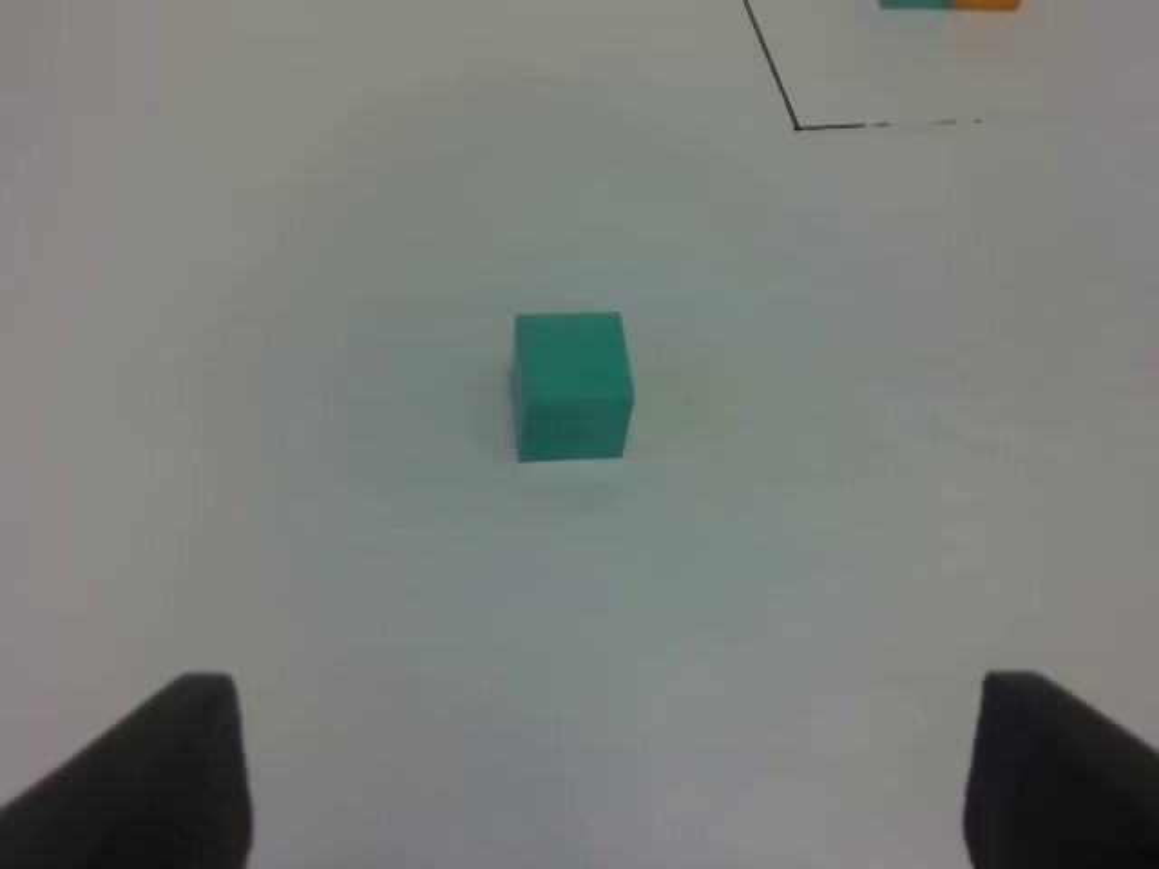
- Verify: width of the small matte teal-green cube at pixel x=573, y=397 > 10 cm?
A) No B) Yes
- A) No
